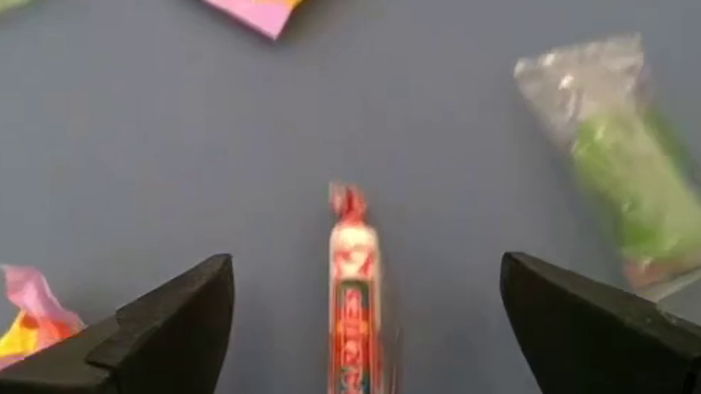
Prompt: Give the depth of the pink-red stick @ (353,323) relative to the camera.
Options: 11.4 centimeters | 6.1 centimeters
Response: 11.4 centimeters

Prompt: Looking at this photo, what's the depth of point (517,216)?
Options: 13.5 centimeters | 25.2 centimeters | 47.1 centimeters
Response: 13.5 centimeters

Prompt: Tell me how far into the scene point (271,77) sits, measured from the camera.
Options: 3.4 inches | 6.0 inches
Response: 6.0 inches

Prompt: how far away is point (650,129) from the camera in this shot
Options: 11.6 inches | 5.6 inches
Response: 5.6 inches

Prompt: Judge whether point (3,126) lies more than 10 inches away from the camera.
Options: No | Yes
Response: No

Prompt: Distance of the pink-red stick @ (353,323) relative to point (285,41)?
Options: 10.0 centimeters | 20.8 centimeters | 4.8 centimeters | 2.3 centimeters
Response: 10.0 centimeters

